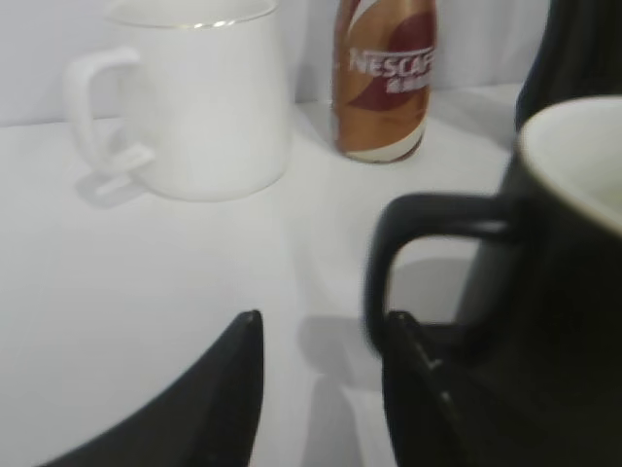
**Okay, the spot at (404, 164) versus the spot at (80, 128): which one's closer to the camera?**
The spot at (80, 128)

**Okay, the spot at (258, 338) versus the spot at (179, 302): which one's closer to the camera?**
The spot at (258, 338)

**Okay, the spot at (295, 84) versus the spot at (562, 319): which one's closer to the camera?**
The spot at (562, 319)

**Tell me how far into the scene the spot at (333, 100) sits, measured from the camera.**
About 28.4 cm

